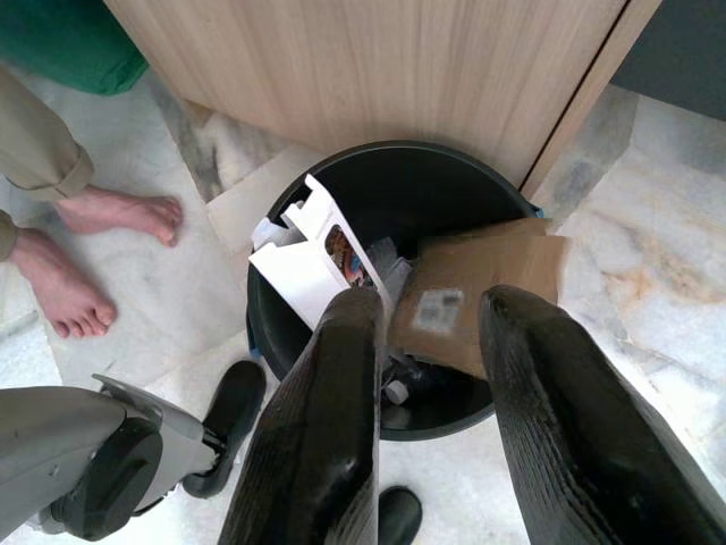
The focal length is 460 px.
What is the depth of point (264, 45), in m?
0.520
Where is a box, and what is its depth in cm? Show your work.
Location: (472, 288)
Endpoints: (456, 369), (501, 224)
Size in the image = √((501 − 456)² + (369 − 224)²) = 152 px
Real size ≈ 16.1 cm
Depth = focal length × real size / size in the image = 460 × 16.1 / 152 = 48.7 cm
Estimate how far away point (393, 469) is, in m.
0.661
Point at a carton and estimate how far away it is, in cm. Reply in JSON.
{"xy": [305, 256], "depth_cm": 48.1}
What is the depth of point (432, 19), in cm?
37.3
